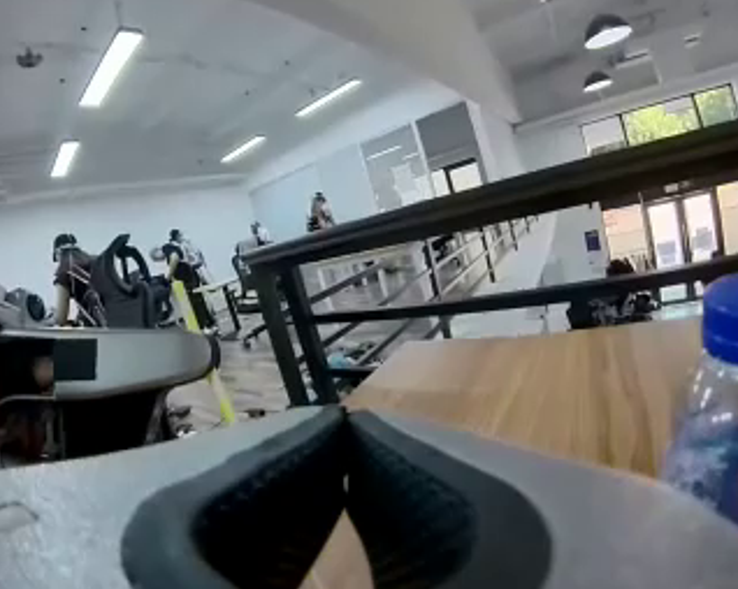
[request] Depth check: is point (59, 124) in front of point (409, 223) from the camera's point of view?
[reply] no
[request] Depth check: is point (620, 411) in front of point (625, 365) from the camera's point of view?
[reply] yes
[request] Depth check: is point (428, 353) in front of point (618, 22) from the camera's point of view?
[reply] yes
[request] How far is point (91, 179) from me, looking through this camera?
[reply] about 194 in
